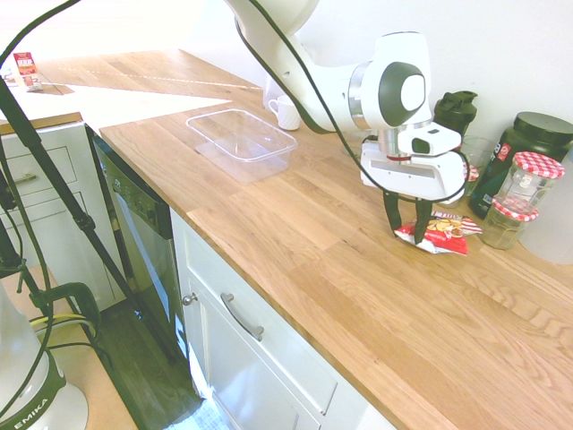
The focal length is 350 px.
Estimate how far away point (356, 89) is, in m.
0.464
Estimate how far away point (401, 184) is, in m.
0.602
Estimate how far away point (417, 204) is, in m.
0.595
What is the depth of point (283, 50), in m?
0.430
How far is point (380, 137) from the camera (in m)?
0.577
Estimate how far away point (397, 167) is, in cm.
60.2
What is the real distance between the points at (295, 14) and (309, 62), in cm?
17.0
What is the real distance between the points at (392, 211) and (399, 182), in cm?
7.1
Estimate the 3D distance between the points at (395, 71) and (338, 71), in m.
0.086
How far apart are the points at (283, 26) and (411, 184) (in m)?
0.350
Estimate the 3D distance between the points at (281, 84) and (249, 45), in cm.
7.9
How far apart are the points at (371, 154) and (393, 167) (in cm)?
5.4
